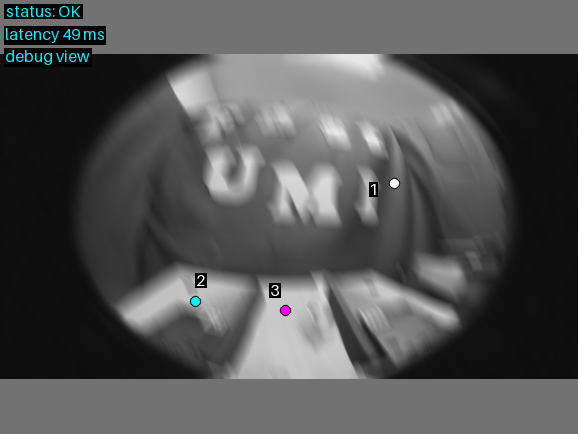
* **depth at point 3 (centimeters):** 43
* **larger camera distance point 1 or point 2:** point 1
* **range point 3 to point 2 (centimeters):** 35
